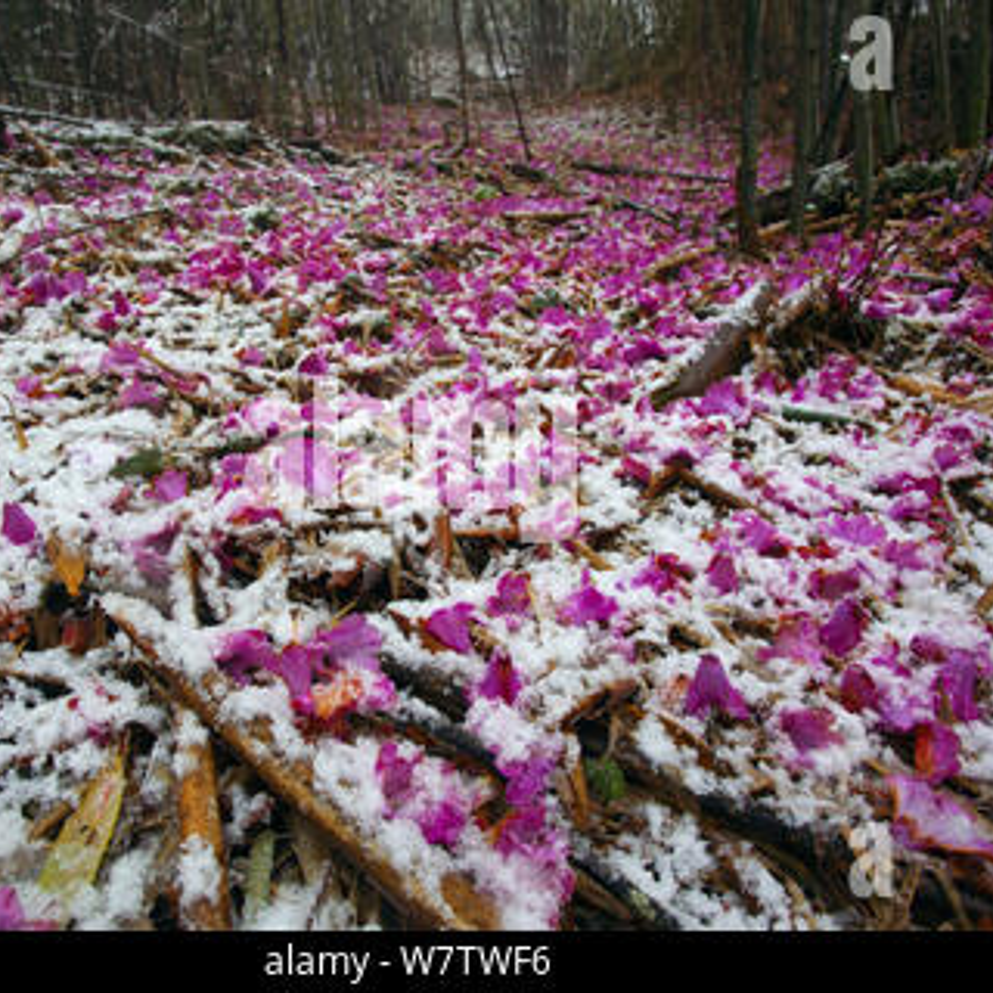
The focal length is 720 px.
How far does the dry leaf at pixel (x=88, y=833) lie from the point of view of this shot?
Approximately 39.1 cm.
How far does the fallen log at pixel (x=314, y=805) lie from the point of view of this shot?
Approximately 39.5 cm.
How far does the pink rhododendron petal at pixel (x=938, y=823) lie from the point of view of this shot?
Approximately 38.5 cm.
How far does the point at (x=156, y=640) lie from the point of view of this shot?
Approximately 48.1 cm.
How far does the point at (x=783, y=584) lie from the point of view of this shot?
Approximately 55.9 cm.
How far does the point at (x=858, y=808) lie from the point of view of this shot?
Approximately 40.1 cm.
